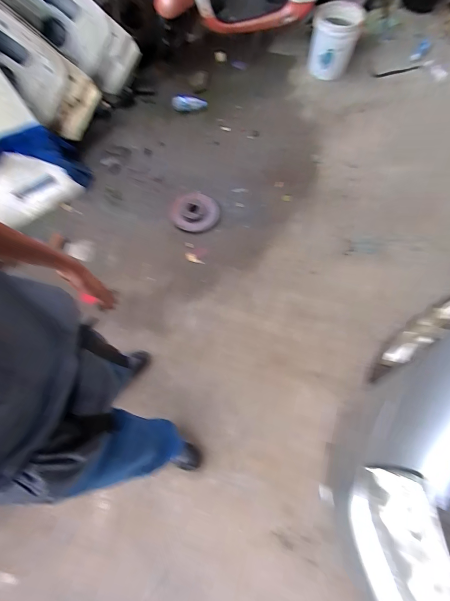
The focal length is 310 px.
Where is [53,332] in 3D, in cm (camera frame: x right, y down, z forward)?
(-23.3, 4.4, 42.0)

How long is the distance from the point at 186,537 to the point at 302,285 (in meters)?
1.201

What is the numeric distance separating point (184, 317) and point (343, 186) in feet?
4.004

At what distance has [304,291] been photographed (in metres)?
1.572

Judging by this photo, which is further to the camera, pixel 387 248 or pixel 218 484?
pixel 387 248

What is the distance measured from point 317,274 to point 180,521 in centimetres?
126.7

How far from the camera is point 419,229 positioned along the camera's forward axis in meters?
1.717

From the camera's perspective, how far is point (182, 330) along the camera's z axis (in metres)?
1.519

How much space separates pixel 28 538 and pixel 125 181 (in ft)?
5.787

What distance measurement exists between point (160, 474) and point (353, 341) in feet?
3.348

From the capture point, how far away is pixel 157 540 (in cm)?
120.7

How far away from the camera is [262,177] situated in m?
1.851

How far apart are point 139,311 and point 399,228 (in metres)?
1.485

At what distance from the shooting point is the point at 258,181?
1830 millimetres

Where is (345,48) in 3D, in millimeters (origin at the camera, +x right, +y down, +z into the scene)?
(766, -1596, 1968)

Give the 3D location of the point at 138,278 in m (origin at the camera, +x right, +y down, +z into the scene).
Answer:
(-0.449, -0.114, 1.610)

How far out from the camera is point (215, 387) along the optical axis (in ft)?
4.519

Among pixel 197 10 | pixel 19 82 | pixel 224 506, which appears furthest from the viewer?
pixel 197 10

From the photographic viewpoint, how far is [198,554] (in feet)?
3.861

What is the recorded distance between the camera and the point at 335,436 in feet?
4.351

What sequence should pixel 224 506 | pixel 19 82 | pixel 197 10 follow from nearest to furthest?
1. pixel 224 506
2. pixel 19 82
3. pixel 197 10

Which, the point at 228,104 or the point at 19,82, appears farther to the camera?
the point at 228,104

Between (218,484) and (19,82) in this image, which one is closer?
(218,484)
